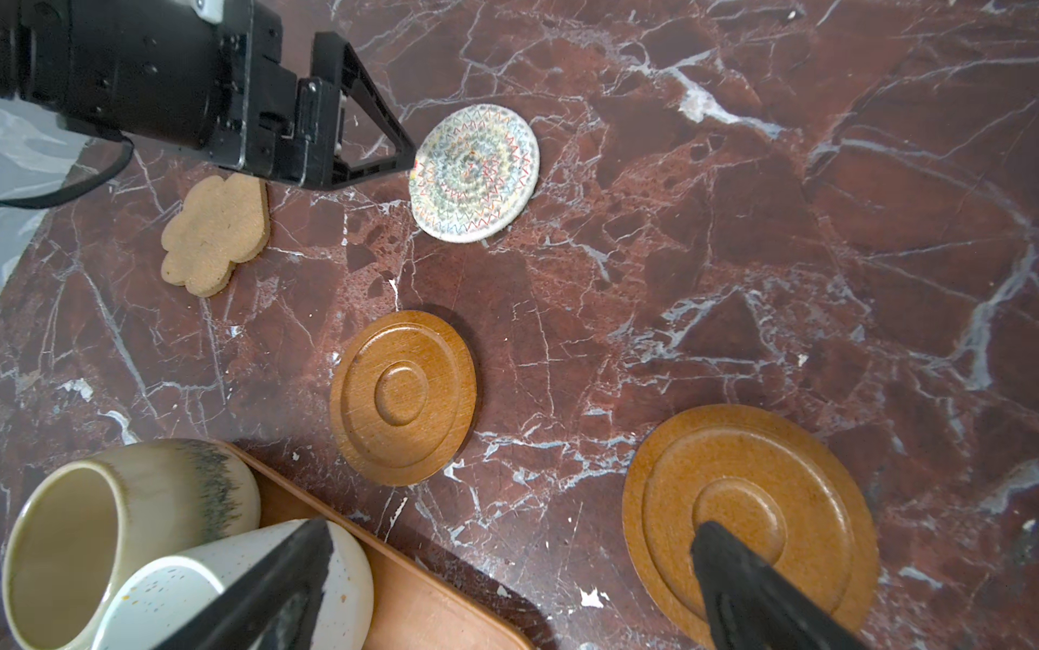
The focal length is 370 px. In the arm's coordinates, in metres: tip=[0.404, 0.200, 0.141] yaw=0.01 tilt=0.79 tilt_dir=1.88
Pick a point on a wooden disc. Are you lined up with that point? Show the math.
Wooden disc: at (402, 402)
Spot straight below the gripper: (565, 482)
Error right in the image ~ -0.108 m
Error up in the image ~ 0.046 m
Image right, in the arm's axes = (cos(yaw), sin(yaw)) = (cos(0.01), sin(0.01)) = (1.000, 0.010)
Image up, in the arm's axes = (-sin(yaw), cos(yaw)) = (-0.010, 1.000)
Move = error right * image right + error up * image up = -0.108 * (1.000, 0.010) + 0.046 * (-0.010, 1.000) = (-0.108, 0.045) m
Target = tip + move = (0.404, 0.200) + (-0.108, 0.045) = (0.296, 0.245) m
Length of the move = sqrt((-0.108)**2 + 0.045**2) = 0.117 m
Lined up (within 0.02 m)? 0.117 >= 0.02, so no
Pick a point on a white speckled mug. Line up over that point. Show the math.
White speckled mug: at (171, 590)
Spot straight below the gripper: (565, 482)
Error right in the image ~ -0.185 m
Error up in the image ~ -0.042 m
Image right, in the arm's axes = (cos(yaw), sin(yaw)) = (cos(0.01), sin(0.01)) = (1.000, 0.010)
Image up, in the arm's axes = (-sin(yaw), cos(yaw)) = (-0.010, 1.000)
Move = error right * image right + error up * image up = -0.185 * (1.000, 0.010) + (-0.042) * (-0.010, 1.000) = (-0.185, -0.044) m
Target = tip + move = (0.404, 0.200) + (-0.185, -0.044) = (0.219, 0.156) m
Length of the move = sqrt((-0.185)**2 + (-0.044)**2) = 0.190 m
Lined up already (within 0.02 m)? 0.190 >= 0.02, so no
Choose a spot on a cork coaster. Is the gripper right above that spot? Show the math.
Cork coaster: at (218, 233)
Spot straight below the gripper: (565, 482)
Error right in the image ~ -0.306 m
Error up in the image ~ 0.196 m
Image right, in the arm's axes = (cos(yaw), sin(yaw)) = (cos(0.01), sin(0.01)) = (1.000, 0.010)
Image up, in the arm's axes = (-sin(yaw), cos(yaw)) = (-0.010, 1.000)
Move = error right * image right + error up * image up = -0.306 * (1.000, 0.010) + 0.196 * (-0.010, 1.000) = (-0.308, 0.193) m
Target = tip + move = (0.404, 0.200) + (-0.308, 0.193) = (0.096, 0.393) m
Length of the move = sqrt((-0.308)**2 + 0.193**2) = 0.363 m
Lined up (within 0.02 m)? 0.363 >= 0.02, so no
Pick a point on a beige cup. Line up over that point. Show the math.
Beige cup: at (142, 502)
Spot straight below the gripper: (565, 482)
Error right in the image ~ -0.208 m
Error up in the image ~ -0.005 m
Image right, in the arm's axes = (cos(yaw), sin(yaw)) = (cos(0.01), sin(0.01)) = (1.000, 0.010)
Image up, in the arm's axes = (-sin(yaw), cos(yaw)) = (-0.010, 1.000)
Move = error right * image right + error up * image up = -0.208 * (1.000, 0.010) + (-0.005) * (-0.010, 1.000) = (-0.208, -0.007) m
Target = tip + move = (0.404, 0.200) + (-0.208, -0.007) = (0.196, 0.193) m
Length of the move = sqrt((-0.208)**2 + (-0.007)**2) = 0.208 m
Lined up already (within 0.02 m)? 0.208 >= 0.02, so no
